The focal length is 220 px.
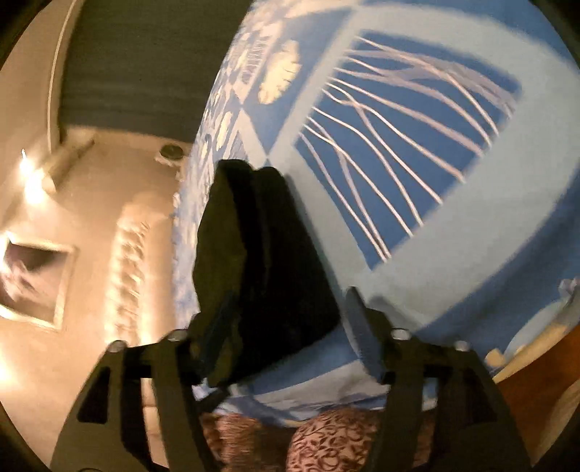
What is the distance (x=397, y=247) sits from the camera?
0.396 ft

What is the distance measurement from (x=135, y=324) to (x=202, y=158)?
1.19 metres

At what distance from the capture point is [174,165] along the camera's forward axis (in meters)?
2.57

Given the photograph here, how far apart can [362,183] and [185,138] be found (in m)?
3.39

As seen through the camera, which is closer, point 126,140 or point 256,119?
point 256,119

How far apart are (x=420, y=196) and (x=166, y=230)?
1968 millimetres

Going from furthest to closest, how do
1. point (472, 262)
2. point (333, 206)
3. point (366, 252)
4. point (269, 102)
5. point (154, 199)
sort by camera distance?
point (154, 199), point (269, 102), point (333, 206), point (366, 252), point (472, 262)

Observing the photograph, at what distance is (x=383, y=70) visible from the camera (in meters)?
0.13

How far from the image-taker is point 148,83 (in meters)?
1.94

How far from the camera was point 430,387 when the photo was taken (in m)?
0.09

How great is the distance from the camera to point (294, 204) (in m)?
0.21

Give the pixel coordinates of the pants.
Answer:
[261,254]

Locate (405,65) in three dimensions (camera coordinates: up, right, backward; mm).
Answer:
(120, 82, -109)

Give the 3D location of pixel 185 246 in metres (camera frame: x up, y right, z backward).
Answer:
(-0.060, -0.542, -1.060)

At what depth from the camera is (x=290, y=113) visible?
9.55 inches

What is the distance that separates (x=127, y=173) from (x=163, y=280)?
1.84m

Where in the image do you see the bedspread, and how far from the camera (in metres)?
(453,254), 0.090 metres

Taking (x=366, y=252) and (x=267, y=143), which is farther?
(x=267, y=143)

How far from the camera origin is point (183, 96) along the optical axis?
229.8 centimetres
